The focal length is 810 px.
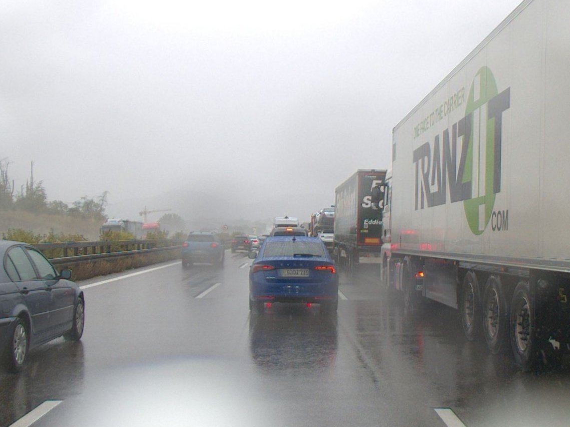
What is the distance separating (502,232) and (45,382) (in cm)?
551

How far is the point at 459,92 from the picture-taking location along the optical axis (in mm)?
12532

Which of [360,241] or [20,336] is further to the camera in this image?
[360,241]

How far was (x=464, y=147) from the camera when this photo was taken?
39.3 feet

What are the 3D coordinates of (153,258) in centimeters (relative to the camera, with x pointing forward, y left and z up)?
(4072, 658, -217)

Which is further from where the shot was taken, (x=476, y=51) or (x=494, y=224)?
(x=476, y=51)

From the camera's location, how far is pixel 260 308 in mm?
14919

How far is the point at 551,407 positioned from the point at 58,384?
188 inches

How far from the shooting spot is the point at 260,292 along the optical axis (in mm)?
14868

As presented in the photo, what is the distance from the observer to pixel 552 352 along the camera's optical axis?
624 cm

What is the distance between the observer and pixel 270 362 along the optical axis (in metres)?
14.8

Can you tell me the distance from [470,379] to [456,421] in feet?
2.08

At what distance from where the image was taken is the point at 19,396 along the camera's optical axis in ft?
25.8

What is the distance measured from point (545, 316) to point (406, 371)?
81.6 feet

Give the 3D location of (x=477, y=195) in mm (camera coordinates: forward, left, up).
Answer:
(11120, -2650, 234)

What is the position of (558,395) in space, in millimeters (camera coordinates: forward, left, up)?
(6133, -2096, -1329)

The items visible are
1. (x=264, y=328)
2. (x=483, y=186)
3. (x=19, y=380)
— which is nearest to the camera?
(x=19, y=380)

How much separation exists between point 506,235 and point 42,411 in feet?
18.6

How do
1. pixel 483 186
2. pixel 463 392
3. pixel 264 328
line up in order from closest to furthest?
pixel 463 392, pixel 483 186, pixel 264 328

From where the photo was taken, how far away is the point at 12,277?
8.08 meters

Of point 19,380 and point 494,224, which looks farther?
point 494,224

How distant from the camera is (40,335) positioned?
7897 millimetres

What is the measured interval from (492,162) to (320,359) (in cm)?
576
